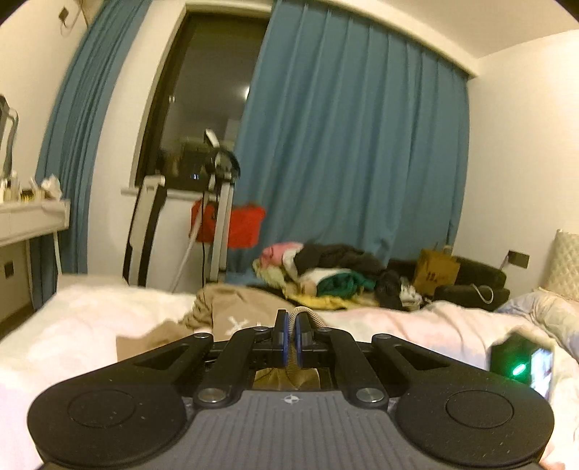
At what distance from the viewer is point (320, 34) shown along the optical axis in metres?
1.39

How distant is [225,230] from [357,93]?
125.7 cm

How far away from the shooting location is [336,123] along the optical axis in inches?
60.89

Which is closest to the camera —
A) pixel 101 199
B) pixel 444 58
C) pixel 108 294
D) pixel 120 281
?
pixel 108 294

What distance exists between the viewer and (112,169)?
1.34 metres

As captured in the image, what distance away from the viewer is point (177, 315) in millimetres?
478

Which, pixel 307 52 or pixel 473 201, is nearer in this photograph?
pixel 307 52

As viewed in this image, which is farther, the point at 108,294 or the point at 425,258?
the point at 425,258

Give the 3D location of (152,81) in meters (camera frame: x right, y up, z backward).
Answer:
(-0.906, 1.077, -1.296)

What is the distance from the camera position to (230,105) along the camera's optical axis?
1.56m

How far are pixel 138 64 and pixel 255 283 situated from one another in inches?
64.14

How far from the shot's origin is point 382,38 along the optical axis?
4.876 feet

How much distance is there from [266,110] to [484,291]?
1.62 m

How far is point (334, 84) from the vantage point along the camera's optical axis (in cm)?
148.8

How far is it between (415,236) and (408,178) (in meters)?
0.42

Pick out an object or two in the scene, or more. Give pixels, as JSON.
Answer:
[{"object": "tan garment", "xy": [238, 312]}]

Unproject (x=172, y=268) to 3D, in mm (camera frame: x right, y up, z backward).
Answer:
(-749, -116, -1531)

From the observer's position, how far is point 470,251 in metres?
1.75
